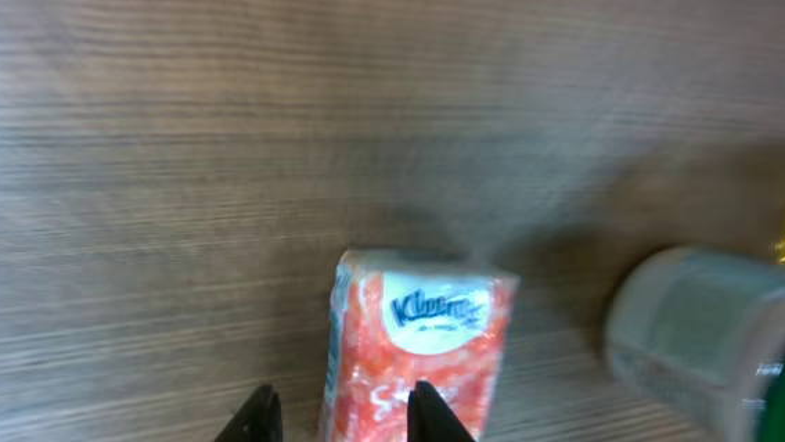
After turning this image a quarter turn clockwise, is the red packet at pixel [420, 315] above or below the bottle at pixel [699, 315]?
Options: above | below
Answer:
above
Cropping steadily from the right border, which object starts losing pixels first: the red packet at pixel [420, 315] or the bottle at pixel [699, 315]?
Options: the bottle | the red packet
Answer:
the bottle
